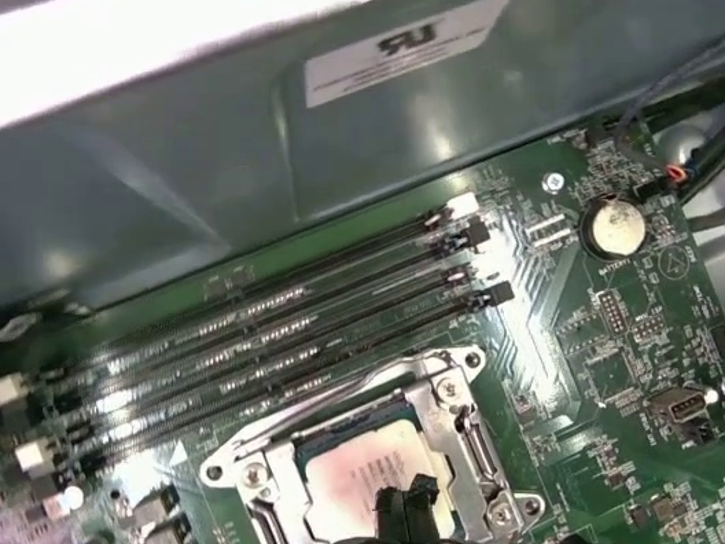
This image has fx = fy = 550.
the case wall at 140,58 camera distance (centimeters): 6.1
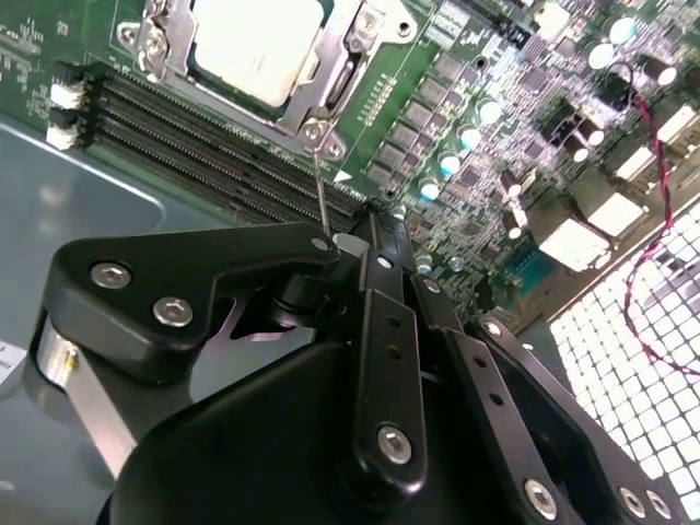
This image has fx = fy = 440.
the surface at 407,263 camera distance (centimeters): 13.7
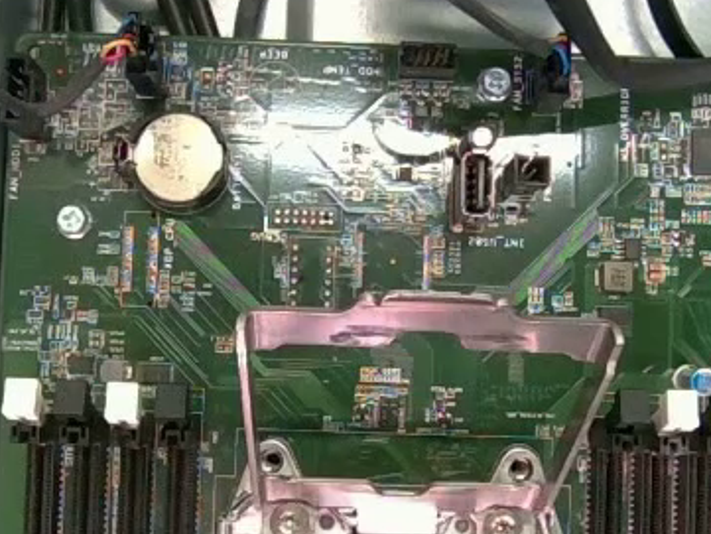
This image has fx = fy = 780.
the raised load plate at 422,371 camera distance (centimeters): 17.6
